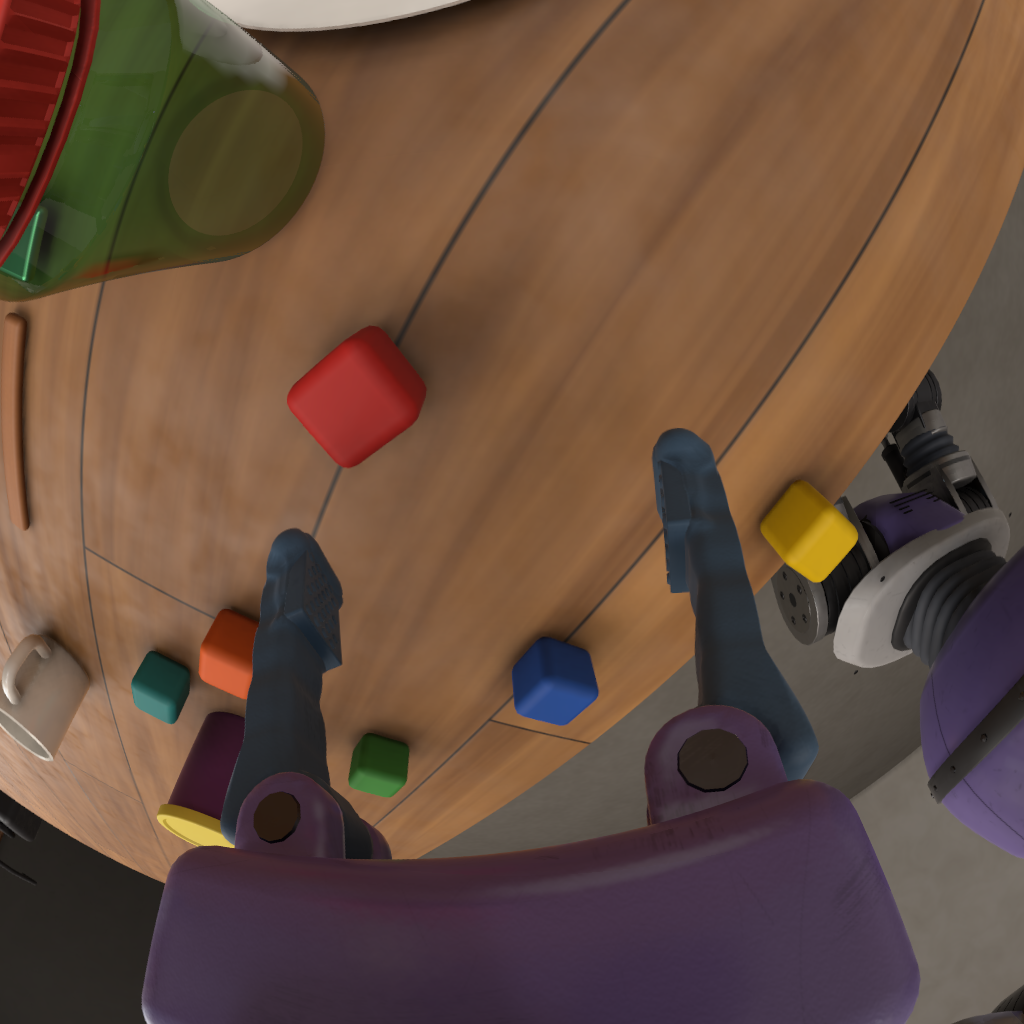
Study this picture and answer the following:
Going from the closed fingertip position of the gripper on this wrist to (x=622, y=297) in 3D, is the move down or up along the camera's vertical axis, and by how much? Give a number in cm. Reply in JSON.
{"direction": "up", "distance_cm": 8.0}

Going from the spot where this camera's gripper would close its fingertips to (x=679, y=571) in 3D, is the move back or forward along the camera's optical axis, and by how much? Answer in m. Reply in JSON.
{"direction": "back", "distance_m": 0.034}

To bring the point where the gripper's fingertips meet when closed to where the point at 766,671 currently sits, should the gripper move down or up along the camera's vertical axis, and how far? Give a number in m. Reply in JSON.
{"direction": "down", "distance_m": 0.022}

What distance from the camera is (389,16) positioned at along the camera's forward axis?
0.080m

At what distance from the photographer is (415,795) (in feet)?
1.116

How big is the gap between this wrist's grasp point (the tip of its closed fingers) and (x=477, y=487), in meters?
0.057

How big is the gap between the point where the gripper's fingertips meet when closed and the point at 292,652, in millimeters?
66

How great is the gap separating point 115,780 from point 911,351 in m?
0.872

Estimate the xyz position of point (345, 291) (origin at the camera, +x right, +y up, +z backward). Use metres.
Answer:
(-0.059, 0.079, -0.145)

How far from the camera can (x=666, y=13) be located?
91mm

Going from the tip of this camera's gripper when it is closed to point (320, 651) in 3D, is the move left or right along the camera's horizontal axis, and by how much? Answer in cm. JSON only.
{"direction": "left", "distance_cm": 4.1}

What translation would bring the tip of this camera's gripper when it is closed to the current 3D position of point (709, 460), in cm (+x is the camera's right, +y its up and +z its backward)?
(5.9, 1.5, 2.5)

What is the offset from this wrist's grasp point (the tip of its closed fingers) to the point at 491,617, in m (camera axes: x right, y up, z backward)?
(-0.002, -0.051, -0.094)

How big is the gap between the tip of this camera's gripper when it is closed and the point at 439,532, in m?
0.070

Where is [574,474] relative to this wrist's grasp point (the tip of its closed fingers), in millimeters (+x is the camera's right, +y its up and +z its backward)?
(34, 17, -55)

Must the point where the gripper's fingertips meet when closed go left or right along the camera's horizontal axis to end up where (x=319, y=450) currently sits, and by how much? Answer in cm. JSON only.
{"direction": "left", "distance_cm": 7.0}

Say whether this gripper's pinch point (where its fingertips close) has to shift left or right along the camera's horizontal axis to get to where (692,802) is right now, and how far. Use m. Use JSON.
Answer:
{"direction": "right", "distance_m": 0.030}

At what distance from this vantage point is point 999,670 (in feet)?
0.743

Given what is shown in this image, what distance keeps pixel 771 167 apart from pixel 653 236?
0.204 ft

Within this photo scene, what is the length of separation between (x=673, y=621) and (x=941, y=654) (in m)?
0.391
